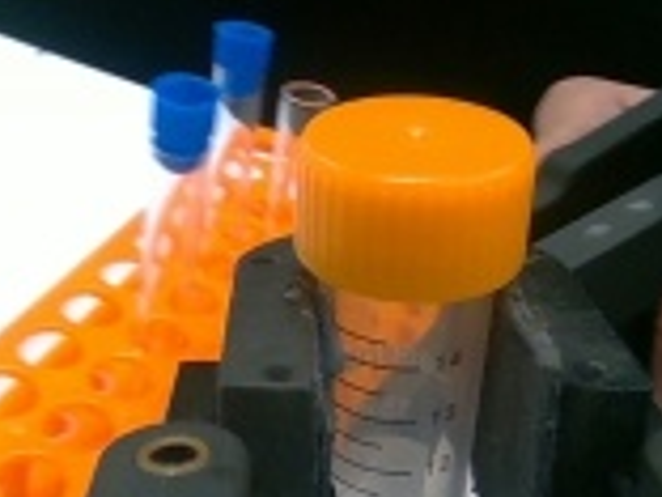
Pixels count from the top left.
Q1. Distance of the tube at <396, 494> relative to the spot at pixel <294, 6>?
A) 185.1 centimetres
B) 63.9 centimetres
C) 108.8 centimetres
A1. C

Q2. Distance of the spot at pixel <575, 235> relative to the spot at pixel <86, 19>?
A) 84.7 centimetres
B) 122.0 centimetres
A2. B

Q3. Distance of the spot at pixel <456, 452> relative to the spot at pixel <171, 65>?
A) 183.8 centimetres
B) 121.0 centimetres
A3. B

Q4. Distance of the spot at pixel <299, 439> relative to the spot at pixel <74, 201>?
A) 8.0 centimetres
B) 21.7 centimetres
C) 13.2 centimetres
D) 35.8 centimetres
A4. D

